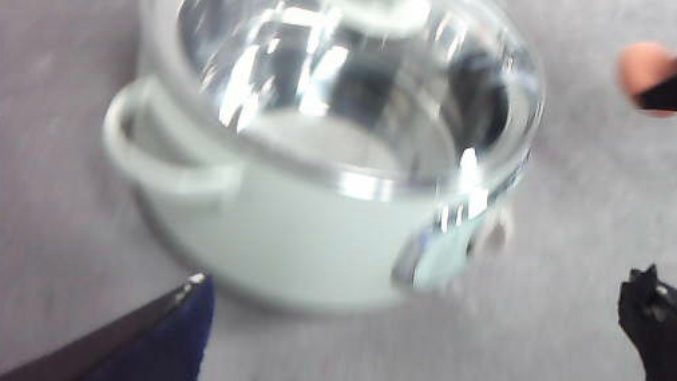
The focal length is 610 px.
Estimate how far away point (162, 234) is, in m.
0.391
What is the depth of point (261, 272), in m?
0.338
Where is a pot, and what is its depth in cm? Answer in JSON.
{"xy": [319, 211], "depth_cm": 29.7}
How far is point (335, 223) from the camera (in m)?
0.303
